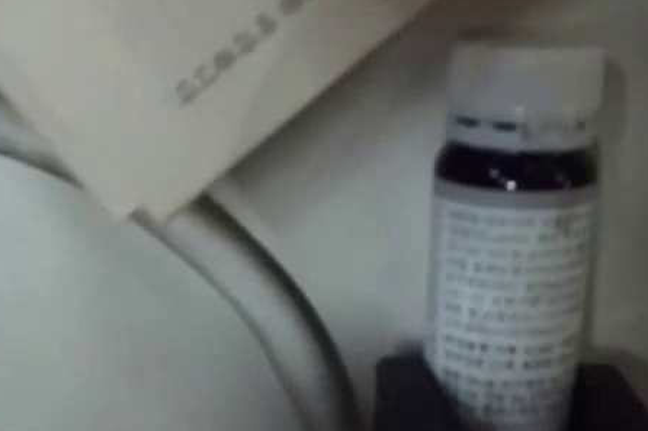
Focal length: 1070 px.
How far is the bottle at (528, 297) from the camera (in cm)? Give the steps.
Actual span ≈ 2.3 cm
Edges: (430, 291), (588, 302)
Apparent span = √((588 - 430)² + (302 - 291)²) = 158 px
Depth = focal length · actual span / apparent span = 1070 · 2.3 / 158 = 15.6 cm
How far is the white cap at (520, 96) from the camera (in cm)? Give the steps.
Actual span ≈ 2.1 cm
Edges: (449, 93), (602, 101)
Apparent span = √((602 - 449)² + (101 - 93)²) = 153 px
Depth = focal length · actual span / apparent span = 1070 · 2.1 / 153 = 14.7 cm
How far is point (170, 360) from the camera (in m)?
0.175
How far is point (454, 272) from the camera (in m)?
0.153
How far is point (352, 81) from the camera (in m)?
0.162
